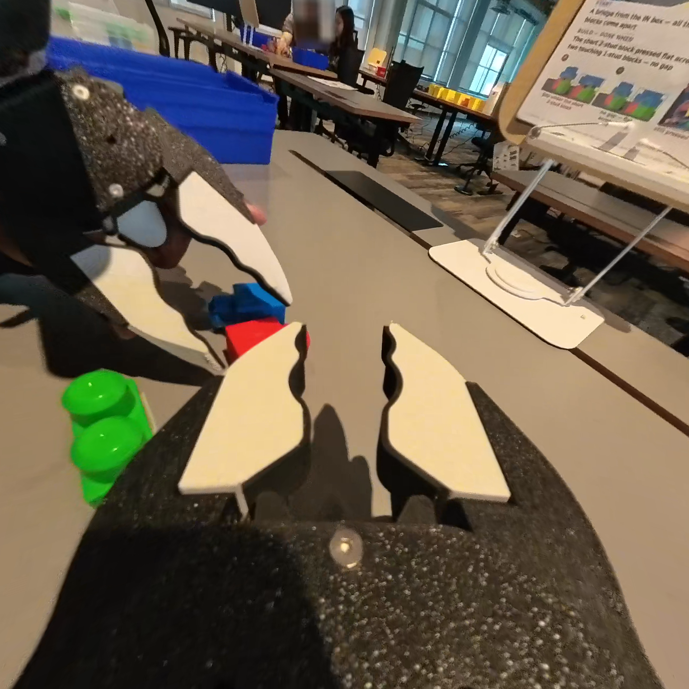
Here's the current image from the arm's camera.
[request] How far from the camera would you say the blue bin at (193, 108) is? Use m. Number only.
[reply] 0.417
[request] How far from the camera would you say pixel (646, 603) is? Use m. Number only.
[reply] 0.170
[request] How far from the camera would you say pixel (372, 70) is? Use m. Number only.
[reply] 4.608
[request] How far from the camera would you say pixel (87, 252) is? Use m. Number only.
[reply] 0.144
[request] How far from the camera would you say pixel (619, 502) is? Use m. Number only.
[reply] 0.213
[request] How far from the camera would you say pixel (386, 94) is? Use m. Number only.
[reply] 2.707
